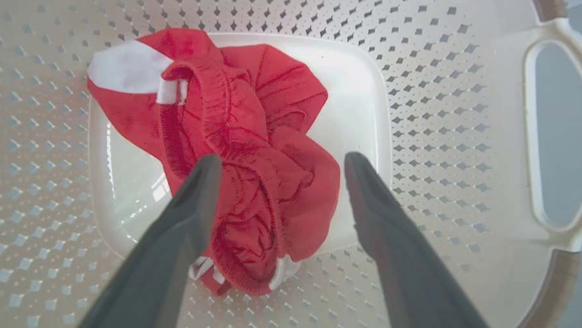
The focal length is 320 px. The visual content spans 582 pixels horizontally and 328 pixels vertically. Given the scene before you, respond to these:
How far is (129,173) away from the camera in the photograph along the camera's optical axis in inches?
10.57

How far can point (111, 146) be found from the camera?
255mm

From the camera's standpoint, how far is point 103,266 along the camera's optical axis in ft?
0.723

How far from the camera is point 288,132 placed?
0.845 ft

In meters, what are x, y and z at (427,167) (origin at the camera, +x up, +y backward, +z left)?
(-0.003, -0.269, -0.114)

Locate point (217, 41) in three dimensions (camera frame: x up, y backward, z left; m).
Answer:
(0.104, -0.262, 0.062)

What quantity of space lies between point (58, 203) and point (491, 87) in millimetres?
288

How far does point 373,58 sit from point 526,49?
0.125m

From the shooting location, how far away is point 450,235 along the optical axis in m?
0.238

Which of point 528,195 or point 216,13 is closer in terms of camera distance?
point 528,195

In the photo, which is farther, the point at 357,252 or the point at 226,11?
the point at 357,252

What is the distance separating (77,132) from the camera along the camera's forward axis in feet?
0.705

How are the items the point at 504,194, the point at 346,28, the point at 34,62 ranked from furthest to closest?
the point at 346,28, the point at 504,194, the point at 34,62

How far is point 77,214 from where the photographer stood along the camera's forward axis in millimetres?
212

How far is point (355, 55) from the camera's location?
28.6 cm

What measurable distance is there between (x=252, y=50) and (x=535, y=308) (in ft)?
0.827

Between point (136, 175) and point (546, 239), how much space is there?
29.2 cm
